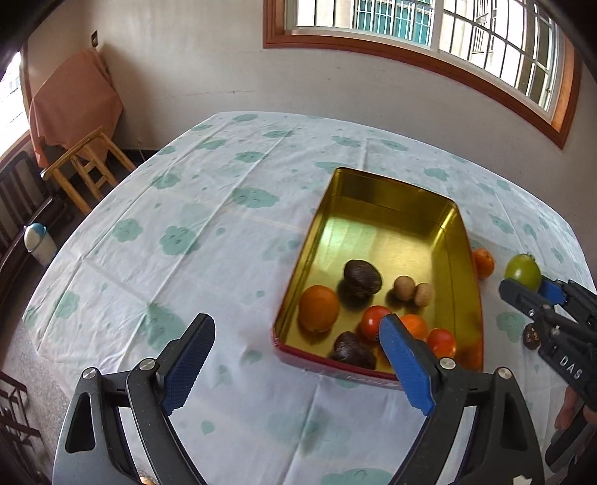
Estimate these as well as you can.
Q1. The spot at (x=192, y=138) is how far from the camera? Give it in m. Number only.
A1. 0.467

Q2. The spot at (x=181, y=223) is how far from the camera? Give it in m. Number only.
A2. 0.280

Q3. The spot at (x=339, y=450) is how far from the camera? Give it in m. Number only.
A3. 0.130

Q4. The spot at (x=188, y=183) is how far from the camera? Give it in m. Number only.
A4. 0.339

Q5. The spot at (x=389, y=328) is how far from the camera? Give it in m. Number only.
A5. 0.099

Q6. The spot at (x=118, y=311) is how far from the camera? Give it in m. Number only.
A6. 0.194

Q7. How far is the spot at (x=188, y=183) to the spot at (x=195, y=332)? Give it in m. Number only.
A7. 0.322

